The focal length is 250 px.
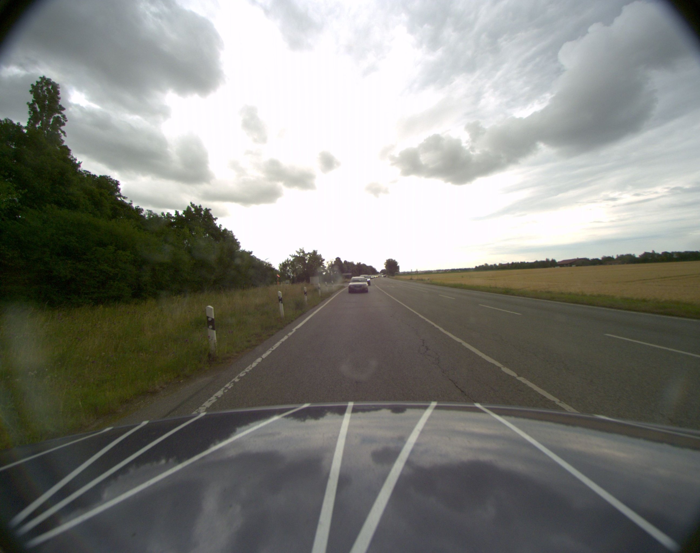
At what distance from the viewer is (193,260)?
20.4 m

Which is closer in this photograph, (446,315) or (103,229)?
(446,315)

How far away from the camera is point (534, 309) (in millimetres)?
10636

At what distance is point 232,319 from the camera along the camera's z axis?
9.49m

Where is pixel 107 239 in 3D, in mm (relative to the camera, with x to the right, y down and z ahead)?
(-13492, -2181, 13607)

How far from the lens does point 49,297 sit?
1104 centimetres

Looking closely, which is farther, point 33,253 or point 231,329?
point 33,253

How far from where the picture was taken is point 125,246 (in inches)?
551

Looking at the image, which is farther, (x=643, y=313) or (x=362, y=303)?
(x=362, y=303)

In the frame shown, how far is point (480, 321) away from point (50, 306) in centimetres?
1854

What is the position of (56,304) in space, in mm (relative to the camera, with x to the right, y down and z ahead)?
(-13085, 1106, 10907)

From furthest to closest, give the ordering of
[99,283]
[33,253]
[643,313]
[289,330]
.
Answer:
[99,283] > [33,253] > [643,313] > [289,330]

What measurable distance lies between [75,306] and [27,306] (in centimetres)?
180

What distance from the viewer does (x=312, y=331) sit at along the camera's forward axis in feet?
24.9

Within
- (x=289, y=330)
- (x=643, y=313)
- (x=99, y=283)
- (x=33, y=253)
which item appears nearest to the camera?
(x=289, y=330)

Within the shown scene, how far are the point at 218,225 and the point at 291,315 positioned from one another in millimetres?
30992

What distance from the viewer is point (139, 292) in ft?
51.0

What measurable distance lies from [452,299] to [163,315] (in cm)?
1451

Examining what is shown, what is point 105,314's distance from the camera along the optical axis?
1124cm

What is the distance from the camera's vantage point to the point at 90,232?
14314mm

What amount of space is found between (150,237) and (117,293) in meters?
4.55

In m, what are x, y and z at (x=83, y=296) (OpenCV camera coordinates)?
(-13.58, 0.89, 12.45)

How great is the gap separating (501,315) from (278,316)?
28.4ft
